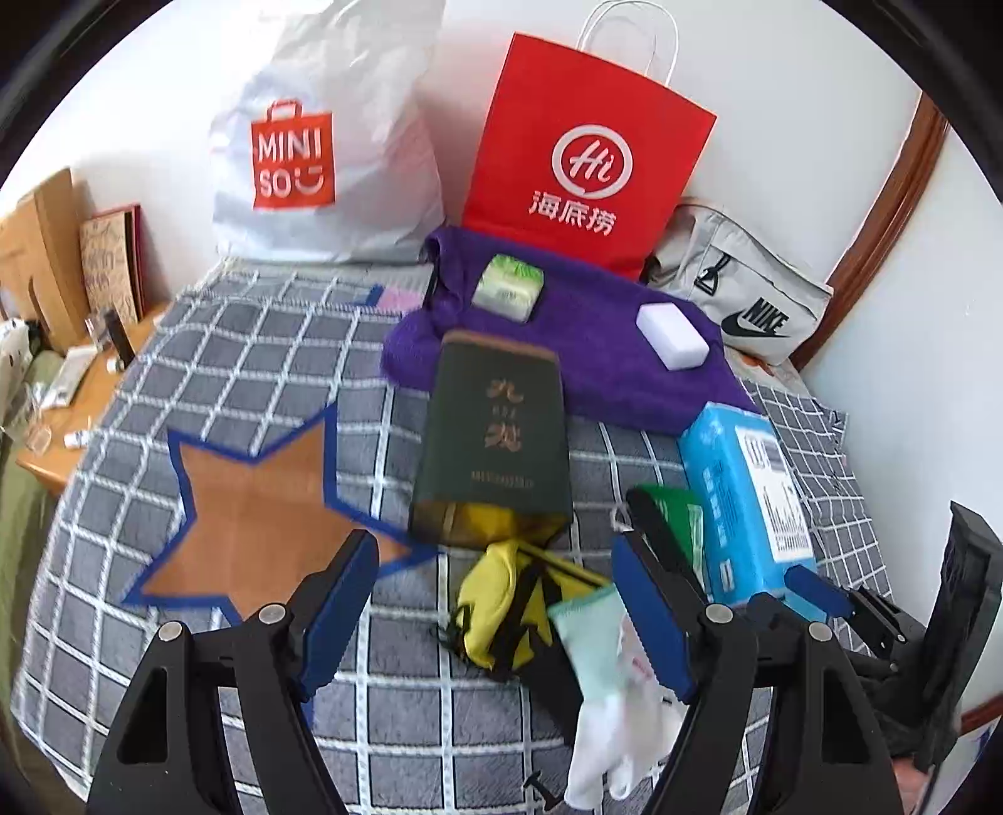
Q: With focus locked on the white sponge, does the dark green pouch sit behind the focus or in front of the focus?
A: in front of the focus
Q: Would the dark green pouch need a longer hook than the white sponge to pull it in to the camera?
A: no
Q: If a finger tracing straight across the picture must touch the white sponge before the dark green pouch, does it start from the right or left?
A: right
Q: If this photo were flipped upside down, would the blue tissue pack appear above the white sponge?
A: yes
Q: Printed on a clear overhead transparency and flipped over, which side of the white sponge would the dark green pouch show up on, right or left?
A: right
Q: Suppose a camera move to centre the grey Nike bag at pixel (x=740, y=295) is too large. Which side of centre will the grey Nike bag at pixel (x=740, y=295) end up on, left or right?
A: left
